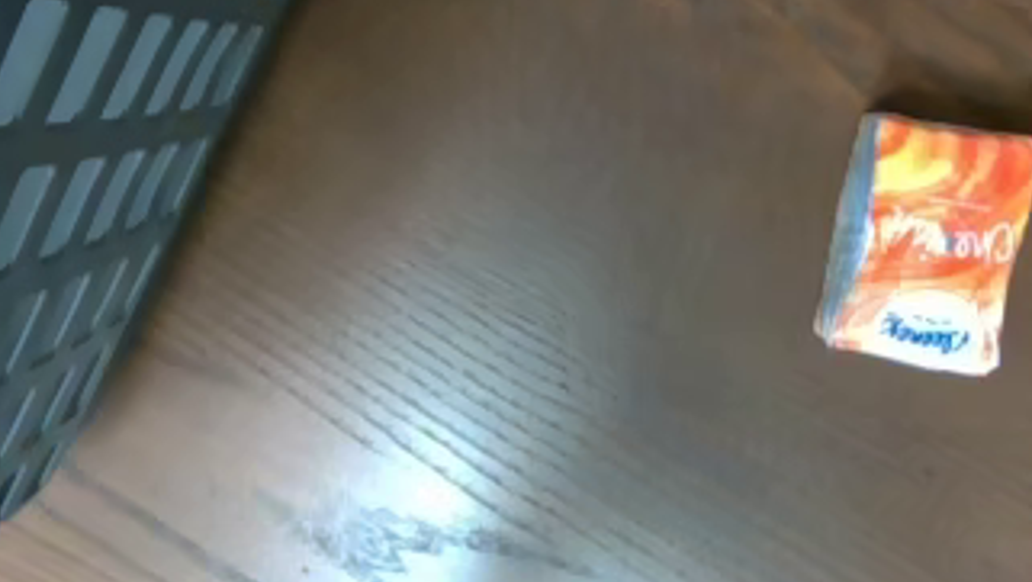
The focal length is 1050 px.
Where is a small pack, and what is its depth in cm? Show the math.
Position in the image: (933, 242)
Opposite edges: (900, 363), (954, 128)
Size in pixels = sqrt((954 - 900)**2 + (363 - 128)**2) = 241 px
Real size ~ 7.4 cm
Distance from the camera = focal length * real size / size in pixels = 1050 * 7.4 / 241 = 32.2 cm
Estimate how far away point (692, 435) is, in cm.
36.7
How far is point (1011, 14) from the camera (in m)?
0.329
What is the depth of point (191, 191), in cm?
32.8
